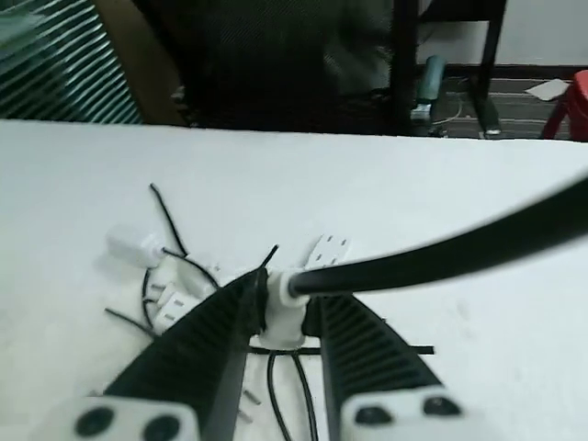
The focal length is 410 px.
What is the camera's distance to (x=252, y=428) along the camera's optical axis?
0.808 ft

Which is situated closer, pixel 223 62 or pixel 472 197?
pixel 472 197

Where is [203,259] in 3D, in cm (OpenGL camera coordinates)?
(-7.6, -2.9, -31.4)

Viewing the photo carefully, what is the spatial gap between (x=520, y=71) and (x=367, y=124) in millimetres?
1416

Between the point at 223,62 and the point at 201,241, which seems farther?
the point at 223,62

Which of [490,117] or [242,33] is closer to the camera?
[242,33]

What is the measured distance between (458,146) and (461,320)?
21.0 cm

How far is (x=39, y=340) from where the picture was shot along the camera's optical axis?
0.297 meters

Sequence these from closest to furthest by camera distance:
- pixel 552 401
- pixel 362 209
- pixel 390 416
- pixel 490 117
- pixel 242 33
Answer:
pixel 390 416, pixel 552 401, pixel 362 209, pixel 242 33, pixel 490 117

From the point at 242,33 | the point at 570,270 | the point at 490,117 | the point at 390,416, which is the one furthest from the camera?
the point at 490,117

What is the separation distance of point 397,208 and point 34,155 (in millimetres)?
406

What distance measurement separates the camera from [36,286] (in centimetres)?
33.3

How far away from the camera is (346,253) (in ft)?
1.080

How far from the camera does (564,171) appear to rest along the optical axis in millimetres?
391

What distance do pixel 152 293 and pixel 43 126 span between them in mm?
335

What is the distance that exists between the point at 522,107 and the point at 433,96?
3.667 feet

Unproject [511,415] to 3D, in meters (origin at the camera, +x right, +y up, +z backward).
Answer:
(0.121, -0.114, -0.242)

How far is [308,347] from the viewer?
10.99 inches

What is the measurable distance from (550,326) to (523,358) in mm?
34

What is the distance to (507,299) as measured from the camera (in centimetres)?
29.7

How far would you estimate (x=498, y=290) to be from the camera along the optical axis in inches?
11.92

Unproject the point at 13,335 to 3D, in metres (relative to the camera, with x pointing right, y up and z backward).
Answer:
(-0.211, -0.084, -0.301)

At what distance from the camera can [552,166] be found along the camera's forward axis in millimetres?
397
